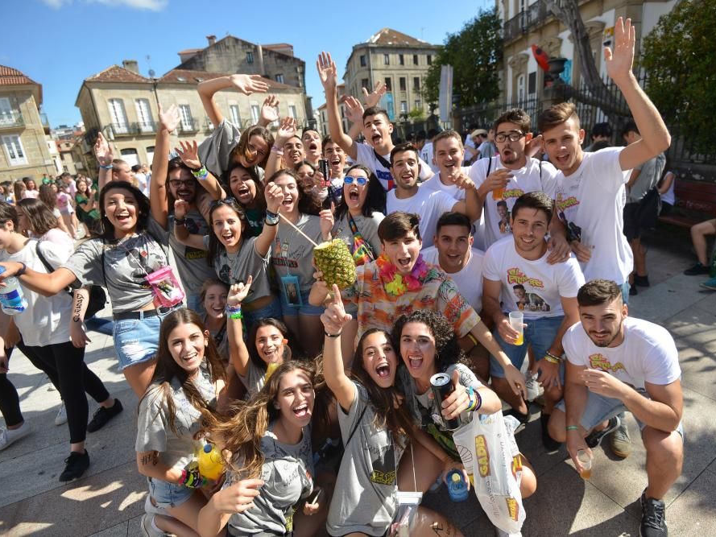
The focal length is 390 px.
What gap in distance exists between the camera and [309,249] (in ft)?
10.3

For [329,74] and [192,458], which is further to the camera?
[329,74]

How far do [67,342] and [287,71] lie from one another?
3889 centimetres

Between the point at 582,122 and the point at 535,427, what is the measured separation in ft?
29.6

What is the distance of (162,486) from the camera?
2.36 m

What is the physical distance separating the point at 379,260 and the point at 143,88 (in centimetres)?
3305

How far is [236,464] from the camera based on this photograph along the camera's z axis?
2.25 meters

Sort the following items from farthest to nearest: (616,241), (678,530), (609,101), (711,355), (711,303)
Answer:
(609,101) > (711,303) > (711,355) > (616,241) > (678,530)

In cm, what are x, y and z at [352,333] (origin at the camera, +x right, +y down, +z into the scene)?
(-4, 49, 295)

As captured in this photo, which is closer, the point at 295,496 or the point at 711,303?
the point at 295,496

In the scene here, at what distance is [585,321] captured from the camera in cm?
229

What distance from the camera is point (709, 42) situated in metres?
5.28

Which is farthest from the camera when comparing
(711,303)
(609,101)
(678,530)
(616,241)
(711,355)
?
(609,101)

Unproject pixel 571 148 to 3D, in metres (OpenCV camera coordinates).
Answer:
(1.57, -0.88, 2.81)

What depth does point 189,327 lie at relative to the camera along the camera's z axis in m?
2.50

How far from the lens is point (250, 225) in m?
3.41

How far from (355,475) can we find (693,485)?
208 centimetres

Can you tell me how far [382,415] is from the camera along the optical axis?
232 cm

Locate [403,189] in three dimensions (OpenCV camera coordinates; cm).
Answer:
(40, -69, 341)

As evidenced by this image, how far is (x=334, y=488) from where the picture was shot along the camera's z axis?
2393 millimetres

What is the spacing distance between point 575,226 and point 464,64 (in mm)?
21737

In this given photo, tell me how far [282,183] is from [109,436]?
2833mm
